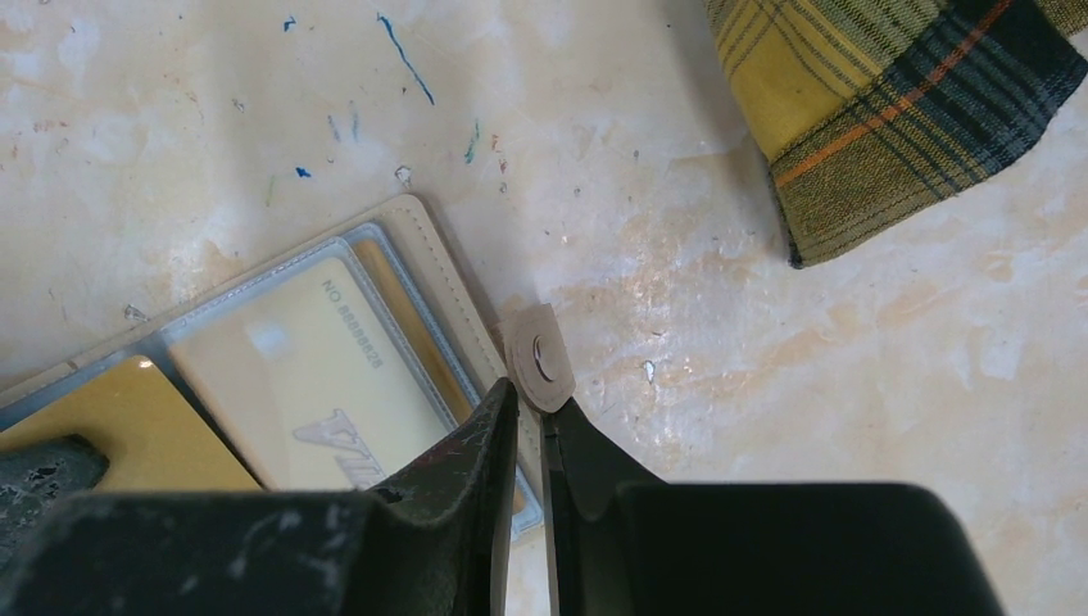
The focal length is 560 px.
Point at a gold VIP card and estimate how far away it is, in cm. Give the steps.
Position in the image: (297, 362)
Endpoints: (226, 432), (398, 328)
Apparent span = √((398 − 226)² + (432 − 328)²) = 201 px
Actual span ≈ 5.4 cm
Depth = focal length × actual span / apparent span = 560 × 5.4 / 201 = 15.0 cm
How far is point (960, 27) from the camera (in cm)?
9.4
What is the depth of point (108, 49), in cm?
13.4
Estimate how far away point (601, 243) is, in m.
0.15
